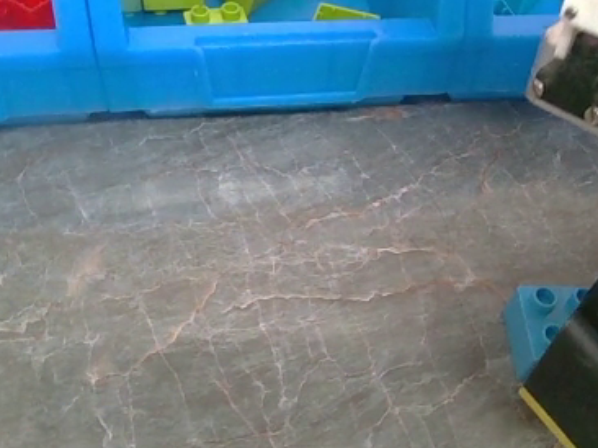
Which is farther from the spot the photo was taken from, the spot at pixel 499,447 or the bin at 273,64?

the bin at 273,64

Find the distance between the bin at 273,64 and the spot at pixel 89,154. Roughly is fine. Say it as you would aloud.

ninety-five millimetres

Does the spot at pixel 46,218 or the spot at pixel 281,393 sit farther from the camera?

the spot at pixel 46,218

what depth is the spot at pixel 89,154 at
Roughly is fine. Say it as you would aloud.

two hundred ninety-seven millimetres

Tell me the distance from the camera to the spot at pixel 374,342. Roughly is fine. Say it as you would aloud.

two hundred forty-seven millimetres

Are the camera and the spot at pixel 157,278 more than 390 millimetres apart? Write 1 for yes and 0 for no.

0

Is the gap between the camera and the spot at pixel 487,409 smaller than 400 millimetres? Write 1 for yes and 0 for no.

1

